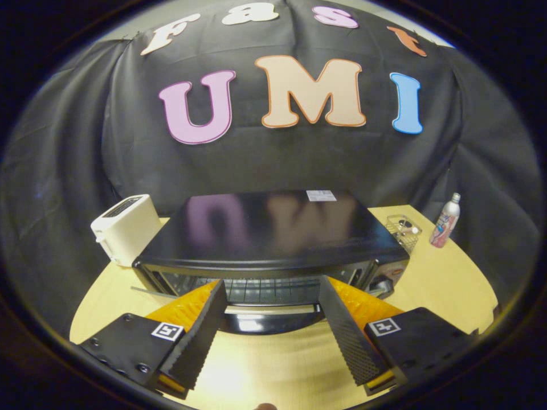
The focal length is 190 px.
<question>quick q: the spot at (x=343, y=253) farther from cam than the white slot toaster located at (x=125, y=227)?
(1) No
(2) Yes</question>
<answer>(1) No</answer>
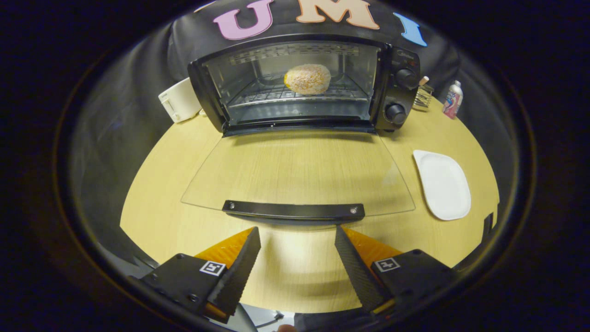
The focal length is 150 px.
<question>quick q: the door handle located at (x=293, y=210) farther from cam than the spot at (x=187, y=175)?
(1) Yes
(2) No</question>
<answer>(2) No</answer>
